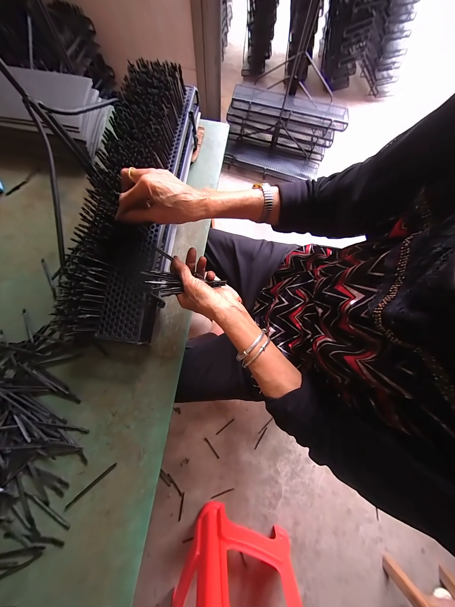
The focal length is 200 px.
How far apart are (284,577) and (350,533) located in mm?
440

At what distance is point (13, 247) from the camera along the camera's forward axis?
477mm

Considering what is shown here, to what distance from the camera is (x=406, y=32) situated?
1247 mm

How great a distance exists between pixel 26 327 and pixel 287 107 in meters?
1.467

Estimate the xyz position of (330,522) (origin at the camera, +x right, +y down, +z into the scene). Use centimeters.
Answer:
(45.6, 96.5, 89.0)

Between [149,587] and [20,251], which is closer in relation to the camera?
[20,251]

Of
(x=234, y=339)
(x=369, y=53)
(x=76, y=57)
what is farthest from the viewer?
(x=369, y=53)

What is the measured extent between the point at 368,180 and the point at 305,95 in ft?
4.612

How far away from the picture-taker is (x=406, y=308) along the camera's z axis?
0.163m

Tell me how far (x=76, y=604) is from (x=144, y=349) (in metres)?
0.409

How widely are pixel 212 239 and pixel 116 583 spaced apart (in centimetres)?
69.3

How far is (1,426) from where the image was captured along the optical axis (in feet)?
1.194

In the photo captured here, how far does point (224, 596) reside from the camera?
58.2cm

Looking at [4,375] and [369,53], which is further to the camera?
[369,53]

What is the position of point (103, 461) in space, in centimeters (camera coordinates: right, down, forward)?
(-23.0, 29.3, 37.4)

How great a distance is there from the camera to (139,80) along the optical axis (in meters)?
0.422

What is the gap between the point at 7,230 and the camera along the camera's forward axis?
48.3cm

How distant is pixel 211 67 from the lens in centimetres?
109.0

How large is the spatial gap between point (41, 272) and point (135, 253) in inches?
10.25

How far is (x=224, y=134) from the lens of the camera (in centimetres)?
56.0

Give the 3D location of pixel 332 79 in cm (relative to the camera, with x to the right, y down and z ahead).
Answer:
(73.4, -156.4, 141.1)

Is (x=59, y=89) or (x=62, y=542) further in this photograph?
(x=59, y=89)

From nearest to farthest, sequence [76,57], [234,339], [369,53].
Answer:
[234,339]
[76,57]
[369,53]
